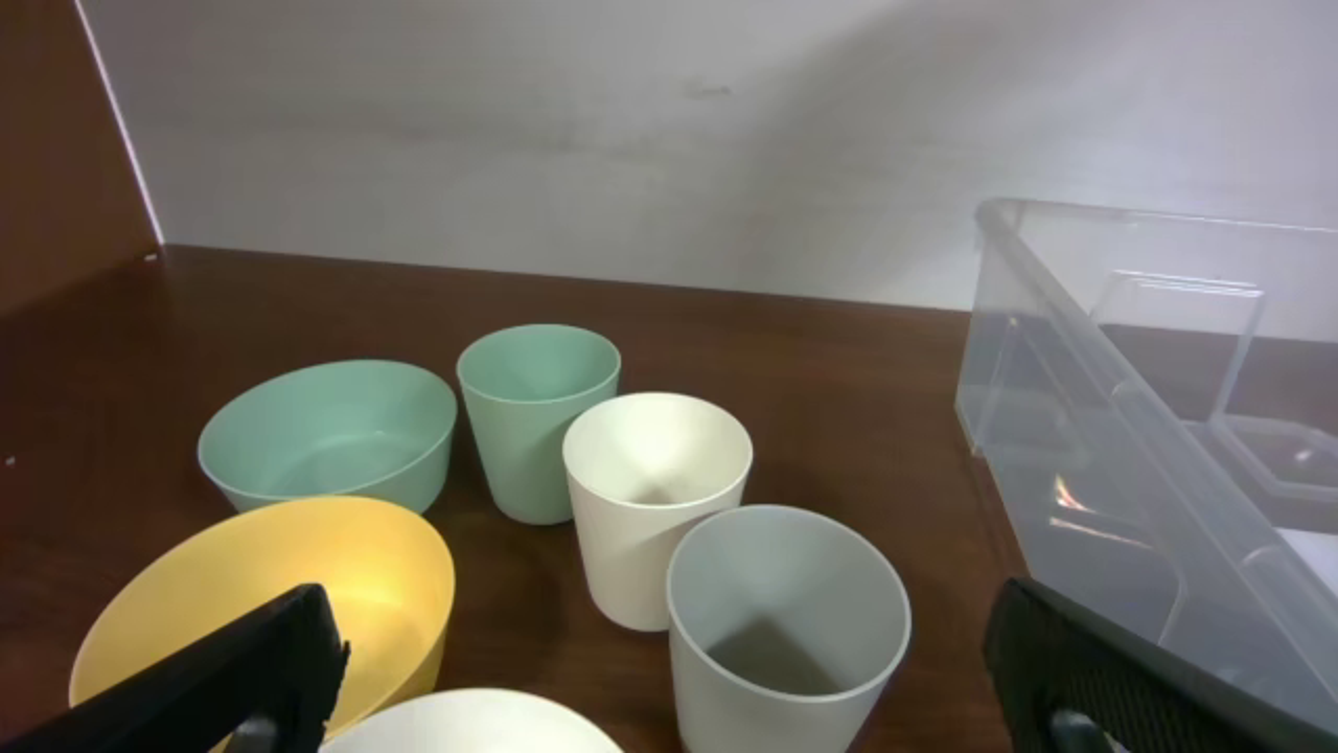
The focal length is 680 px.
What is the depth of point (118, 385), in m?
0.448
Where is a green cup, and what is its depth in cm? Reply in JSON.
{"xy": [536, 373], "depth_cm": 37.1}
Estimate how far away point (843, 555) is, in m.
0.240
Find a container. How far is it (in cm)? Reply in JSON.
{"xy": [1113, 411], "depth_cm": 22.5}
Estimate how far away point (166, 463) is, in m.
0.383
